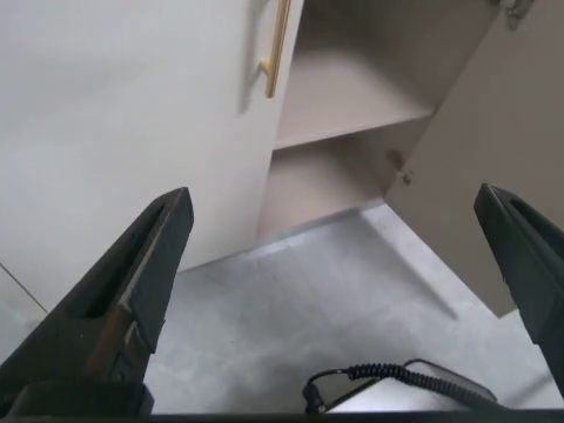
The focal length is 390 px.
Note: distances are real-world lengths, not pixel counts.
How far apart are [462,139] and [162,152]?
0.552m

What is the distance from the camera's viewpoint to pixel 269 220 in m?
0.864

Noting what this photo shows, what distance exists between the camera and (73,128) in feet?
1.297

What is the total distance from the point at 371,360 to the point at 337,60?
2.171 feet

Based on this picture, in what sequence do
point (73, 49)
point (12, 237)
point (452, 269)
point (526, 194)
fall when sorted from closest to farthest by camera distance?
1. point (73, 49)
2. point (12, 237)
3. point (526, 194)
4. point (452, 269)

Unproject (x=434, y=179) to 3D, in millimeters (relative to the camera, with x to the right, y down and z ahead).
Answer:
(330, -70, 807)

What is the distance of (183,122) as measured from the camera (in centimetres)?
45.8

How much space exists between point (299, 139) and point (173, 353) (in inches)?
19.88

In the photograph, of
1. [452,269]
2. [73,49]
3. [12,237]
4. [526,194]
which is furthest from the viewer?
[452,269]

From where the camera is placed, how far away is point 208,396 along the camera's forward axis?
763 millimetres

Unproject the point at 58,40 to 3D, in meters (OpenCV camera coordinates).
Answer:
(-0.180, -0.138, 0.320)

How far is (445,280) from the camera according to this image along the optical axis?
0.994 meters

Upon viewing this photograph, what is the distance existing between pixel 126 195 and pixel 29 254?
15.1 centimetres

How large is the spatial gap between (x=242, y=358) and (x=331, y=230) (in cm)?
39.0

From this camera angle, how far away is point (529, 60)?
56.9 cm

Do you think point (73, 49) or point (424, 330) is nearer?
point (73, 49)

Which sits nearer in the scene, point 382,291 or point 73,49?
point 73,49

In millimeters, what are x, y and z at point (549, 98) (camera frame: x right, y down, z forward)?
(415, -177, 562)

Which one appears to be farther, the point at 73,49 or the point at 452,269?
the point at 452,269

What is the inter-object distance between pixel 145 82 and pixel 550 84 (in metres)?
0.574

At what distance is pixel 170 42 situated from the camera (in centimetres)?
36.8

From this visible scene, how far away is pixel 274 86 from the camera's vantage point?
450mm

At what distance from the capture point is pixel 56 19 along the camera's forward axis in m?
0.307
